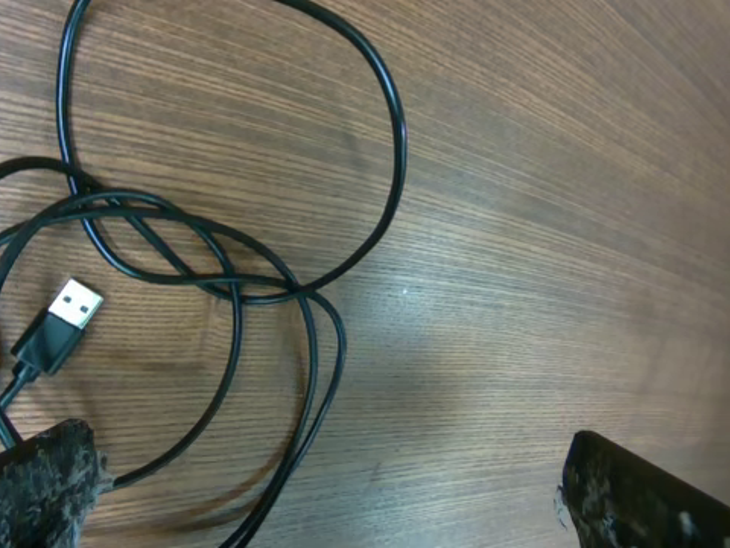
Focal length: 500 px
[request] What's the camera depth reading for point (x=422, y=326)?
[reply] approx. 253 mm
[request] Please determine how far apart point (x=621, y=236) and point (x=656, y=492) are.
[reply] approx. 311 mm
[request] For this image, determine the depth of point (x=656, y=492).
[reply] approx. 72 mm
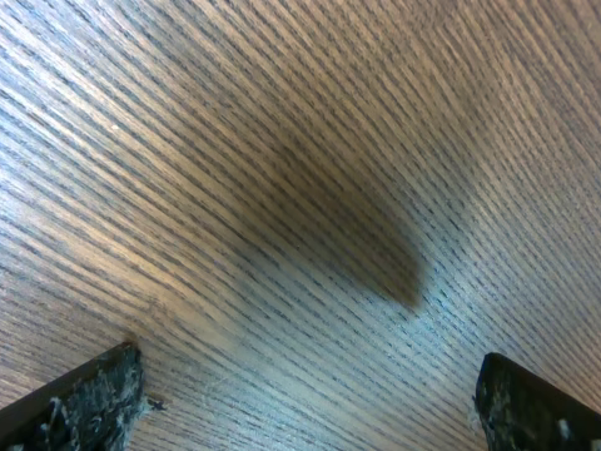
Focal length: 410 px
[request] What's the camera depth reading for point (x=115, y=326)?
[reply] approx. 95 mm
[request] Please determine how far apart point (x=115, y=326) and point (x=259, y=46) are.
[reply] approx. 69 mm
[request] For this image, determine the depth of point (x=259, y=46).
[reply] approx. 76 mm
